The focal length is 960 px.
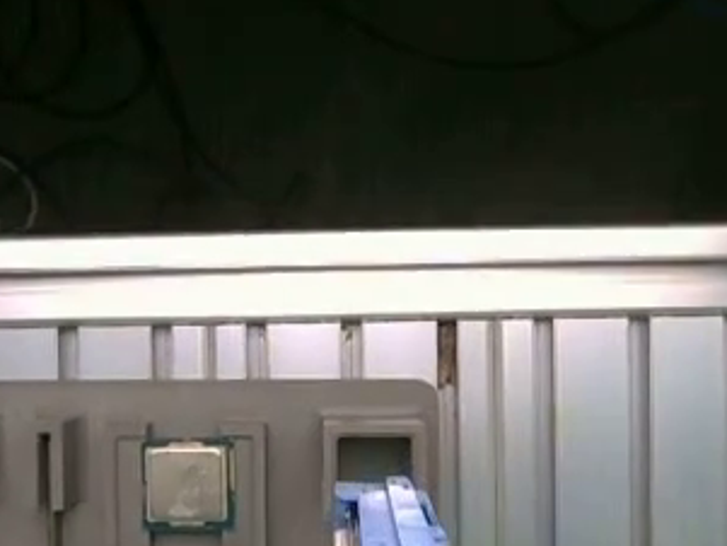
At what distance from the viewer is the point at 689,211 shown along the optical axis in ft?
4.119

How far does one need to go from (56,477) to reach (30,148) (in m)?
0.954

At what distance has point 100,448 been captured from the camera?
38.3cm

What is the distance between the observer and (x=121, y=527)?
377mm

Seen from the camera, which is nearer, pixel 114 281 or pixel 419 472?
pixel 419 472

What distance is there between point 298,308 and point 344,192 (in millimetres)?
845

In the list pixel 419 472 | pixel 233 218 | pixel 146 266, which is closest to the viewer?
pixel 419 472

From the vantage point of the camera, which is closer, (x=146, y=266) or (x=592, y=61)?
(x=146, y=266)

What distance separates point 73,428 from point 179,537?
2.45 inches

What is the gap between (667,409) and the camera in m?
0.401

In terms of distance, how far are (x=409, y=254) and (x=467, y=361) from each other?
0.165 feet

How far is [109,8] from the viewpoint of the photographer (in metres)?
1.243

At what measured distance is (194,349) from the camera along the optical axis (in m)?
0.397

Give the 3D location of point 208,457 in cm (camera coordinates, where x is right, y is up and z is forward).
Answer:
(-6.2, -7.4, 37.5)

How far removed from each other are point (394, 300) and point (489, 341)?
43 mm

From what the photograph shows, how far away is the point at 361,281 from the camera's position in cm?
40.1

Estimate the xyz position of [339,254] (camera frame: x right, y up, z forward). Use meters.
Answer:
(-0.011, 0.007, 0.400)

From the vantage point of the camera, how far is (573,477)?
39.8 cm

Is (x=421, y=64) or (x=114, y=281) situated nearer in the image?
(x=114, y=281)

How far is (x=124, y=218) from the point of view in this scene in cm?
122.7

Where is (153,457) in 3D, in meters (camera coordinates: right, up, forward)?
(-0.084, -0.074, 0.375)

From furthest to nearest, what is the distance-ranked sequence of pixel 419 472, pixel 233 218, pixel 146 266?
pixel 233 218 > pixel 146 266 > pixel 419 472

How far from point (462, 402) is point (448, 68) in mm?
909
